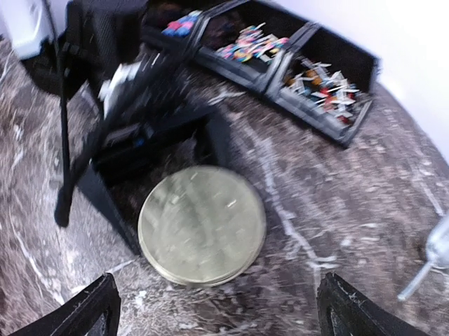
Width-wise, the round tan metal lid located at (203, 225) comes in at 8.3 cm.
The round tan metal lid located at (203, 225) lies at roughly 15.2 cm from the camera.
